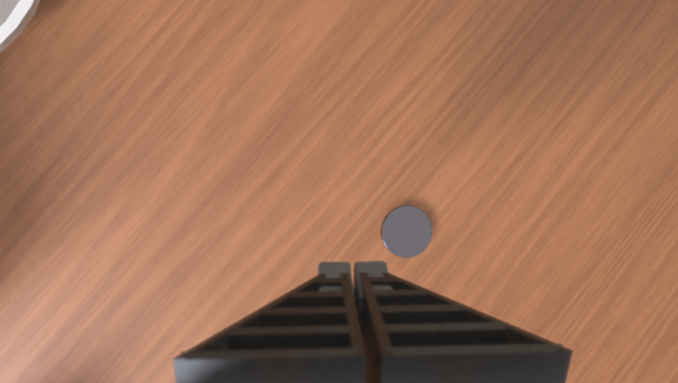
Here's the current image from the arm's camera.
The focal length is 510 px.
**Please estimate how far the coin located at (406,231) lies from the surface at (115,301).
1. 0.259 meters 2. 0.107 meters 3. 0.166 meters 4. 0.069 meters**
2. 0.107 meters

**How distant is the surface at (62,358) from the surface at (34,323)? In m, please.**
0.015 meters

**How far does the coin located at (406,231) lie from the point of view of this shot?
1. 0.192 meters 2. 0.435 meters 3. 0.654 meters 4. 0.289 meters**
1. 0.192 meters

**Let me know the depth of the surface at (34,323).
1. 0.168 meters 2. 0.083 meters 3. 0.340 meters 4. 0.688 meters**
1. 0.168 meters

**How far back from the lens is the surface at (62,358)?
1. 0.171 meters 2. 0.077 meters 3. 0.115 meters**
1. 0.171 meters

